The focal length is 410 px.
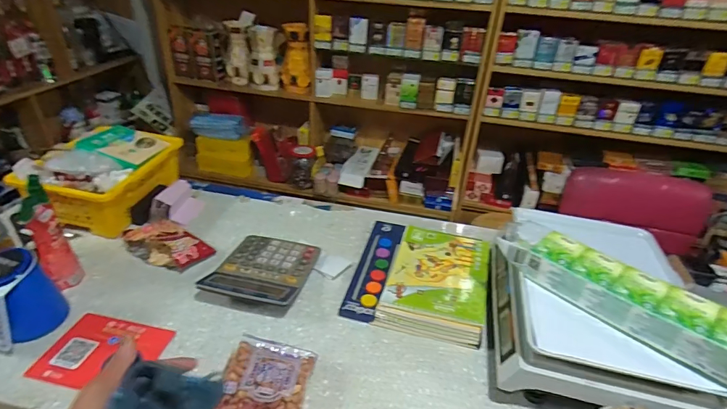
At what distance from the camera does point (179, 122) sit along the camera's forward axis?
5.896 feet

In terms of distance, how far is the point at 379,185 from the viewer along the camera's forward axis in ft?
5.63

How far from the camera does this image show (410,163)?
157.4cm

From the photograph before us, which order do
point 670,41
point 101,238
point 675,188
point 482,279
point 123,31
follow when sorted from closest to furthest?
point 482,279
point 101,238
point 670,41
point 675,188
point 123,31

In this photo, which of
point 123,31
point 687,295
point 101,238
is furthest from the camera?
point 123,31

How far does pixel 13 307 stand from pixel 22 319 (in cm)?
3.2

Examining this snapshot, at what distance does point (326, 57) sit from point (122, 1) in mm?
1104

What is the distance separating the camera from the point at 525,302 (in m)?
0.56

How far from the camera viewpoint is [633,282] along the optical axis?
0.53 meters

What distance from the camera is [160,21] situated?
1.60m

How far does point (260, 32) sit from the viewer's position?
1.56m

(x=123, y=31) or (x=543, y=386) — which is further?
(x=123, y=31)

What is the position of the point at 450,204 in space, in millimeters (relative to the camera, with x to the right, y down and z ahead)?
(341, -1, 1617)

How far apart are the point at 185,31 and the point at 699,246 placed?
2123 millimetres

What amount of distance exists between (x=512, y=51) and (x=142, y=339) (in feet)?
4.40

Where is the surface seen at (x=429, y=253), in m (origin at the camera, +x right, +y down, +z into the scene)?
(0.127, 0.095, 0.793)

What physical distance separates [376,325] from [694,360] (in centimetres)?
40.7

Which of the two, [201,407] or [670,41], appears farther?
[670,41]

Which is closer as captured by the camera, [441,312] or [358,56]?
[441,312]

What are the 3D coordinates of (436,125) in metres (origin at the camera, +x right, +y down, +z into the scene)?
(0.310, -0.336, 1.752)

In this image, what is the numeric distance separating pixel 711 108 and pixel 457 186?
0.86 meters

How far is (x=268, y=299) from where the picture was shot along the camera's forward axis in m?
0.62

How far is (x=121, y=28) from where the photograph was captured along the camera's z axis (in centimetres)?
185.3
